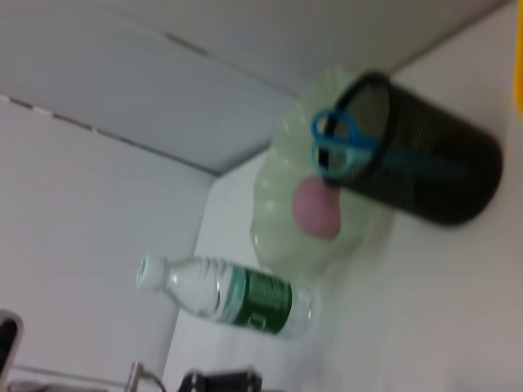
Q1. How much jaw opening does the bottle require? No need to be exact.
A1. around 0.06 metres

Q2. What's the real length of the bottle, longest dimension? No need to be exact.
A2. around 0.18 metres

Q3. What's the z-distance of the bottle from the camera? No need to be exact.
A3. around 0.47 metres

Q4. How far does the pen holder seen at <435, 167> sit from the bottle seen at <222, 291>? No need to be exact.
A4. around 0.23 metres

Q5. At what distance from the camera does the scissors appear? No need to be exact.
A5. around 0.37 metres

